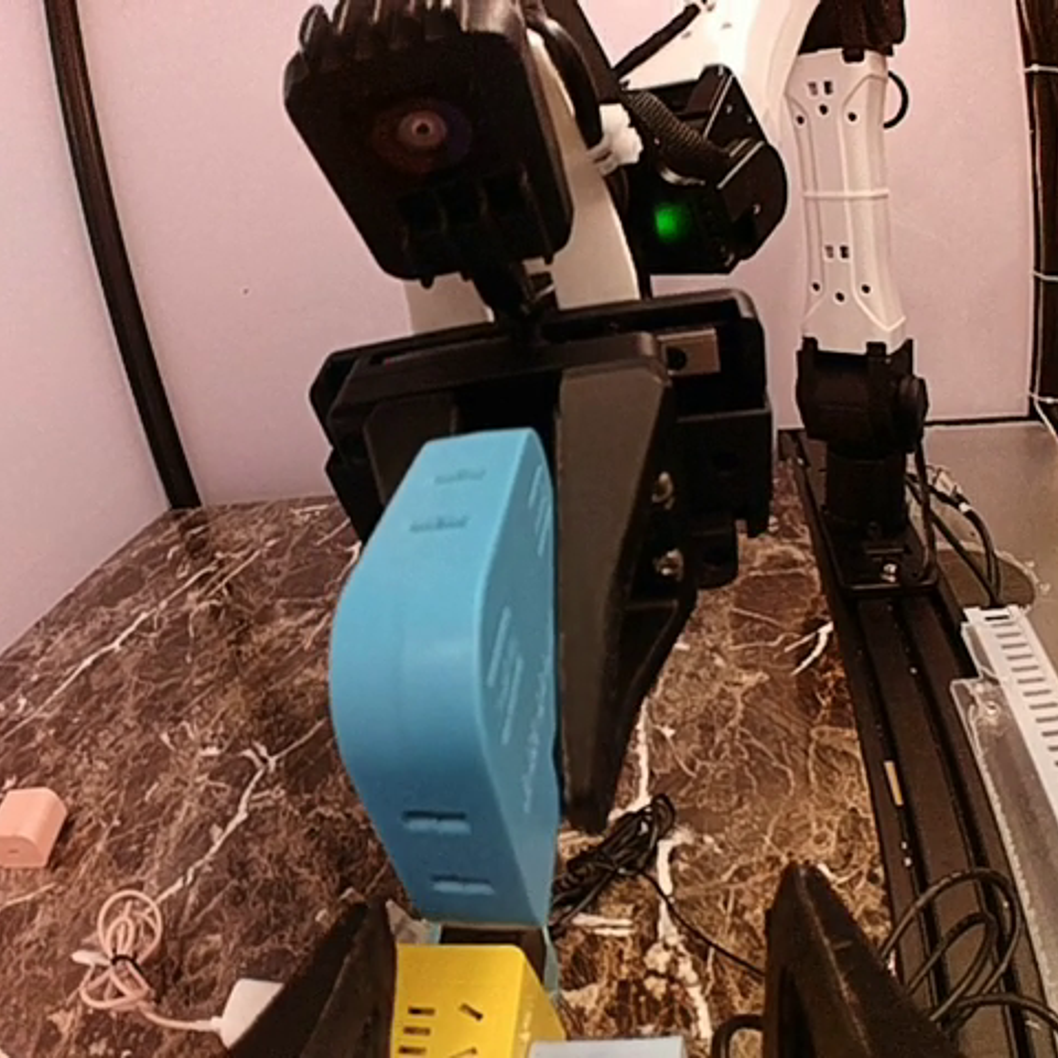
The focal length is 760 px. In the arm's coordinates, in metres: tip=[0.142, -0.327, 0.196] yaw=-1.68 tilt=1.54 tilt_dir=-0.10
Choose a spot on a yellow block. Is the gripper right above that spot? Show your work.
Yellow block: pixel (468, 1001)
Where the gripper would land: (544, 933)
Offset right in the picture: about -0.035 m
Offset up in the picture: about 0.046 m (measured parallel to the ground, though from here the point appears below the landing spot)
Picture right, in the arm's axes = (cos(yaw), sin(yaw)) = (cos(-1.68), sin(-1.68)) = (-0.109, -0.994)
Picture up, in the arm's axes = (-sin(yaw), cos(yaw)) = (0.994, -0.109)
Move = offset right * picture right + offset up * picture up = -0.035 * (-0.109, -0.994) + 0.046 * (0.994, -0.109) = (0.050, 0.030) m
New position = tip + move = (0.142, -0.327) + (0.050, 0.030) = (0.192, -0.297) m
Distance to move = sqrt(0.050^2 + 0.030^2) = 0.058 m
Lined up (within 0.02 m)? 0.058 >= 0.02, so no
